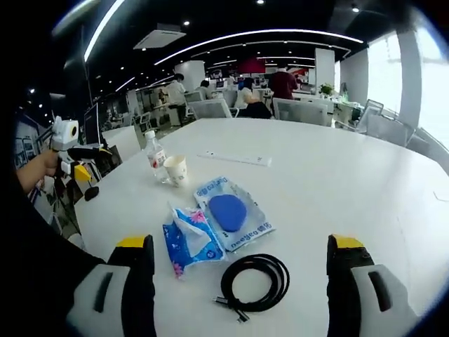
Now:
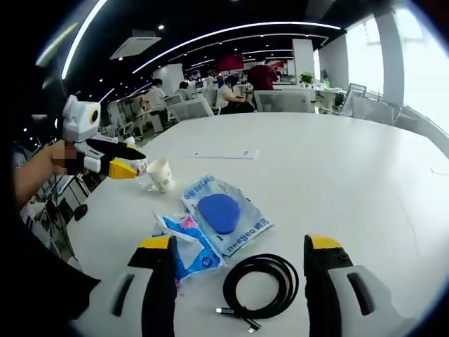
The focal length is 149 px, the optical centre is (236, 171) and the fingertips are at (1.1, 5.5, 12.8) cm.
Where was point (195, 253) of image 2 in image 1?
[201, 245]
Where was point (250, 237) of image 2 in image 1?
[253, 237]
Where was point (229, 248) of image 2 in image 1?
[233, 244]
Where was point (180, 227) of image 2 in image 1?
[191, 220]
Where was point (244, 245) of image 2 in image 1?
[246, 244]
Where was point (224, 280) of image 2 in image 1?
[224, 273]
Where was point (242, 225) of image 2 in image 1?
[247, 225]
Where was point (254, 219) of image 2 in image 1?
[258, 222]
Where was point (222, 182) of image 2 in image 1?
[233, 184]
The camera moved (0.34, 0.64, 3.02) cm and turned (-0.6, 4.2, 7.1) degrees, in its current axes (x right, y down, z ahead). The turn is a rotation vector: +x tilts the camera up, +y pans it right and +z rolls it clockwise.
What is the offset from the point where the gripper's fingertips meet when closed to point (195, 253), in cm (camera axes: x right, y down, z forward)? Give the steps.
In image 1: (201, 245)
Lens distortion: too large to triangulate
Estimated depth ~ 18.3 cm
Right of the camera ~ -5.8 cm
Down from the camera ~ 11.6 cm
From the fingertips = (right, down, depth) - fingertips = (-5.8, 11.6, 18.3) - (1.1, 5.5, 12.8) = (-6.9, 6.1, 5.5) cm
Is that point where the fingertips would close? no
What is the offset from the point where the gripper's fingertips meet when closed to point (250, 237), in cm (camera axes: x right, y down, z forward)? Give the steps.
In image 1: (253, 237)
Lens distortion: small
Without the rotation = (253, 237) rotated by (0.6, -4.2, -7.1) degrees = (250, 233)
Shift in y = 233 - 237 = -4 px, too small to triangulate
Estimated depth ~ 23.9 cm
Right of the camera ~ 2.5 cm
Down from the camera ~ 11.4 cm
From the fingertips = (right, down, depth) - fingertips = (2.5, 11.4, 23.9) - (1.1, 5.5, 12.8) = (1.4, 5.9, 11.1) cm
Is that point where the fingertips would close? no
